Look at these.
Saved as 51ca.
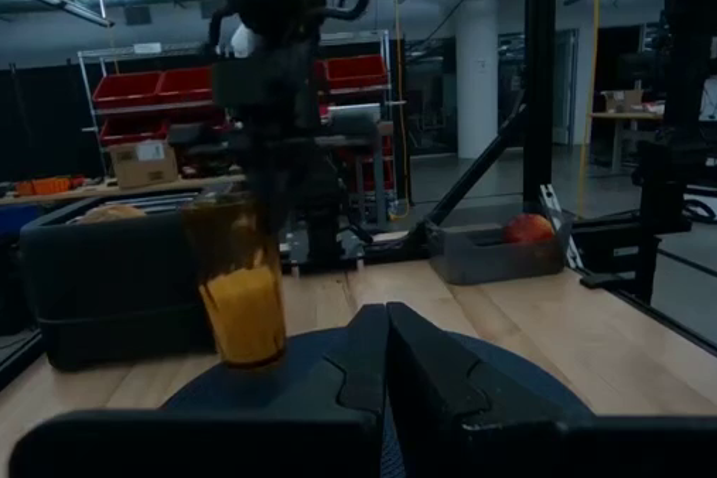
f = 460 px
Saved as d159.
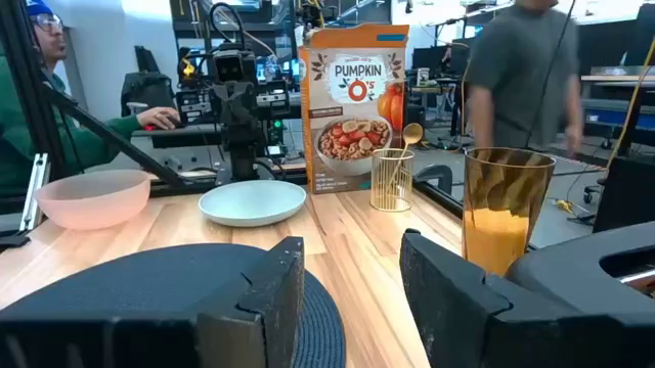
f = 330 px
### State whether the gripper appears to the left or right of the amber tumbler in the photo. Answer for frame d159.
left

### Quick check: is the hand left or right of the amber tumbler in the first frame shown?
right

